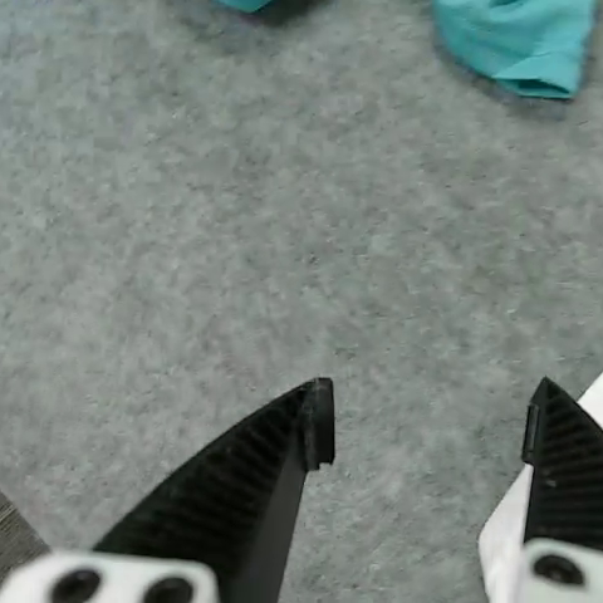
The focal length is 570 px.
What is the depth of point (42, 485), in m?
0.237
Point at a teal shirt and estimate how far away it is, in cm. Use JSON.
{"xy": [521, 43], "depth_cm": 22.0}
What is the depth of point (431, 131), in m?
0.236
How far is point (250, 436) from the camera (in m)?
0.108
